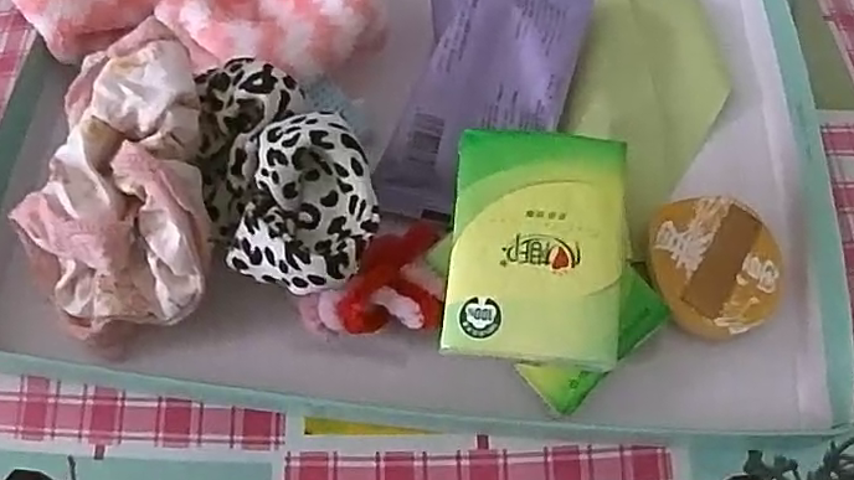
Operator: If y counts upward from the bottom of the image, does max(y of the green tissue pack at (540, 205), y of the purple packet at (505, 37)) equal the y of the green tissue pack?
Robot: no
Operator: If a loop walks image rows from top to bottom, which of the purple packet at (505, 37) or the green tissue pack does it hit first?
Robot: the purple packet
